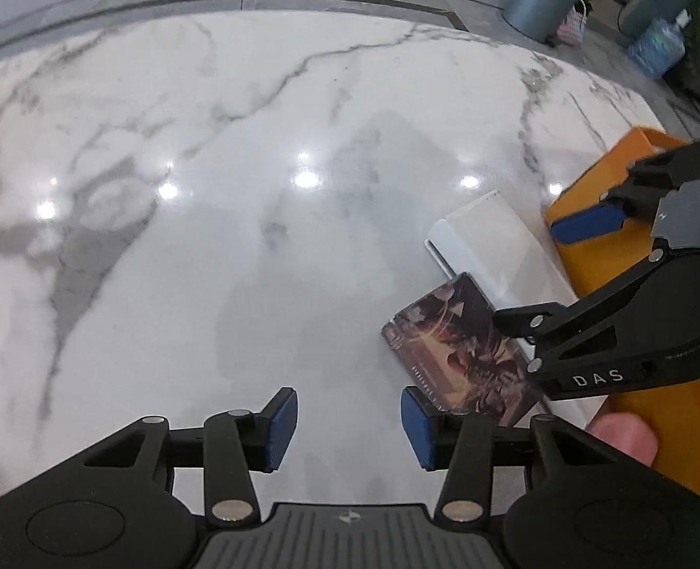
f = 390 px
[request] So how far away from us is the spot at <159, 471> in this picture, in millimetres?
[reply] 71 millimetres
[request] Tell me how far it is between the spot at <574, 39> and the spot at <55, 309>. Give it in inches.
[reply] 81.1 inches
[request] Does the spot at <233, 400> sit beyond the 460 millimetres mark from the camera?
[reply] No
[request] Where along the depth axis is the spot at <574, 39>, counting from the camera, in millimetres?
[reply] 1349 millimetres
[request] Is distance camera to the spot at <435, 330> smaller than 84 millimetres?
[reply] No
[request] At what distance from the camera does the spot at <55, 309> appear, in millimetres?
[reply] 180 millimetres
